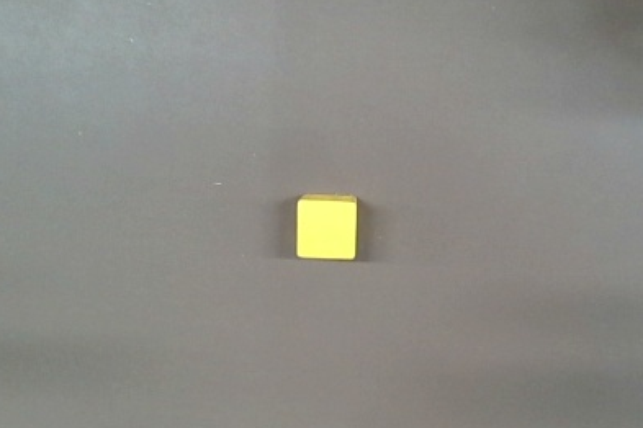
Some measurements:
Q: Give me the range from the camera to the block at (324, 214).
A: Approx. 53.2 cm
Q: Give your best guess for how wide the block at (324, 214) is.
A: Approx. 4.8 cm
